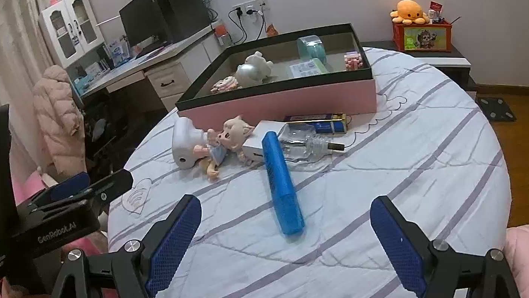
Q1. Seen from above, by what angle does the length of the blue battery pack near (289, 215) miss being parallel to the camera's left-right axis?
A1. 85°

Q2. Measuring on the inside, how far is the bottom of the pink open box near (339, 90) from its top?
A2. 2.0 inches

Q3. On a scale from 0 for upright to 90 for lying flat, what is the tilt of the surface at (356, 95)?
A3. 3°

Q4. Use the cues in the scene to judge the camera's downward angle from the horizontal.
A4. 38°

